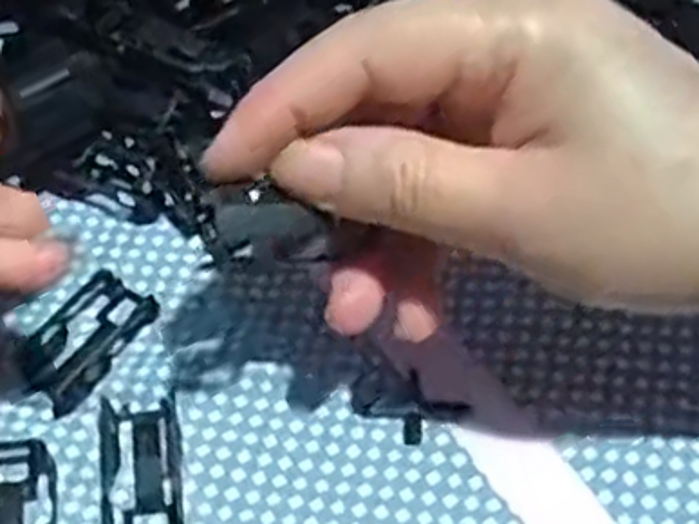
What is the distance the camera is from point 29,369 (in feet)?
0.911

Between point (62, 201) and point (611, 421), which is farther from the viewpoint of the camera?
point (62, 201)

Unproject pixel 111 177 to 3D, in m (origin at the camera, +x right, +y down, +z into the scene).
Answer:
(-0.070, -0.025, 0.309)

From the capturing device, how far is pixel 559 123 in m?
0.206

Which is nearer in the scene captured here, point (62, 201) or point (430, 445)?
point (430, 445)

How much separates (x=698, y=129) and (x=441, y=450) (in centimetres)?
10.6

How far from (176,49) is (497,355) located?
0.402 ft

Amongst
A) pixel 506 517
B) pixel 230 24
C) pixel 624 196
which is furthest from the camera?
pixel 230 24

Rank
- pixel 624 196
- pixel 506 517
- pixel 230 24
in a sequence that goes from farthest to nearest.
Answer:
pixel 230 24 > pixel 506 517 > pixel 624 196

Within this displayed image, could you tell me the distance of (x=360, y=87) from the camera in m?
0.212

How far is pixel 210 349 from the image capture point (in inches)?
11.04

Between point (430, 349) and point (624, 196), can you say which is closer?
point (624, 196)

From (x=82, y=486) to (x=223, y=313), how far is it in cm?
5.9

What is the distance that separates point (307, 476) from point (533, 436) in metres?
0.057

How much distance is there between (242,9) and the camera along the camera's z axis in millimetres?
301

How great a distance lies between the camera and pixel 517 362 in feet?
0.929

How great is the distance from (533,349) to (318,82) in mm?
108

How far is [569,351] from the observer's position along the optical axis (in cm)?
28.4

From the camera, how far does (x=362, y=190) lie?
0.708 ft

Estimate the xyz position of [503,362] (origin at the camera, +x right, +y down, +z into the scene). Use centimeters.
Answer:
(4.0, 2.6, 28.4)

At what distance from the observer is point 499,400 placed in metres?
0.278

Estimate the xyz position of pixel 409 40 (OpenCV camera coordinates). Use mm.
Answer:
(12, -43, 209)

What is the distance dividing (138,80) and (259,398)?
97mm
